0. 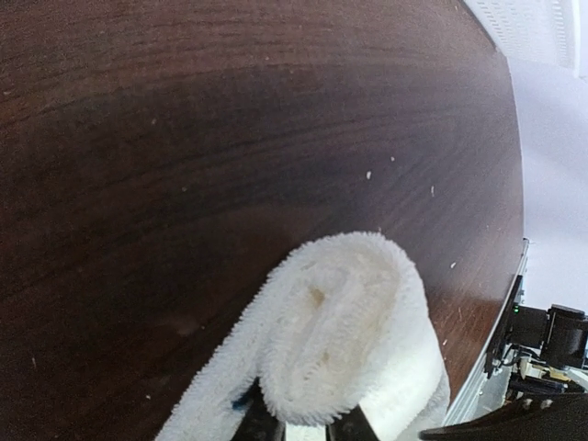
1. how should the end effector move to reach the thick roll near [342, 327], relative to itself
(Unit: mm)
right 10, then up 29, then forward 0
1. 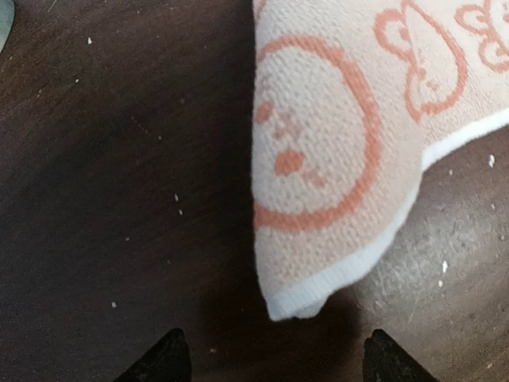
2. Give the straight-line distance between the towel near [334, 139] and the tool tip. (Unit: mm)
74
